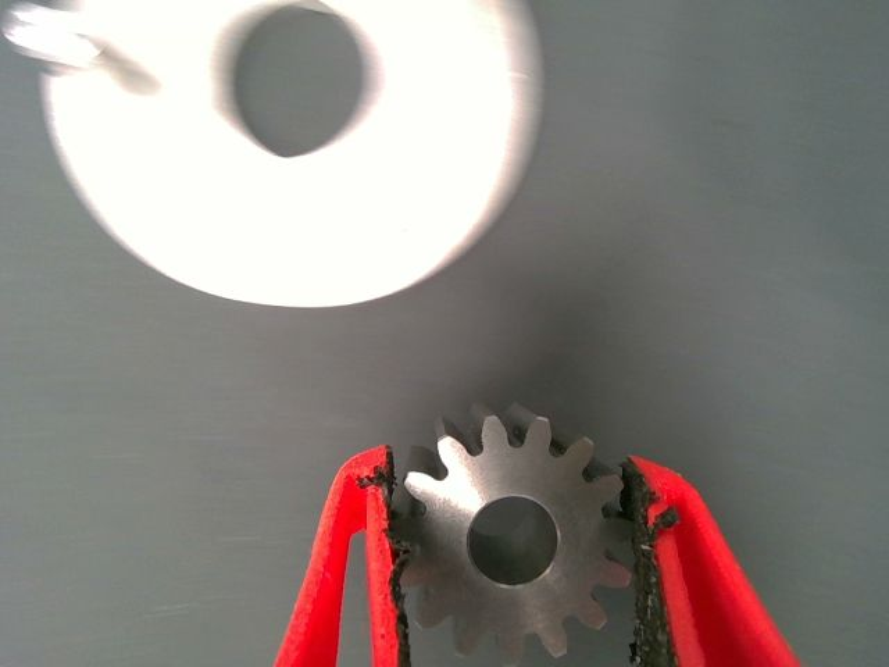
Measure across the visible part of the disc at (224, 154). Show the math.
True size ≈ 14.2 cm
Opposite edges: (59, 154), (522, 154)
Size in the image = 522 - 59 = 463 px
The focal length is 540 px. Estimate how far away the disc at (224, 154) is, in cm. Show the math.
Distance = focal length · true size / size in the image = 540 · 14.2 / 463 = 16.6 cm
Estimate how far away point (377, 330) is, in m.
0.17
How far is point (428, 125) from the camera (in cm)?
16.2
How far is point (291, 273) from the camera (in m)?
0.16
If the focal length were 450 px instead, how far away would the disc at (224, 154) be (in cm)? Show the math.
Distance = focal length · true size / size in the image = 450 · 14.2 / 463 = 13.8 cm
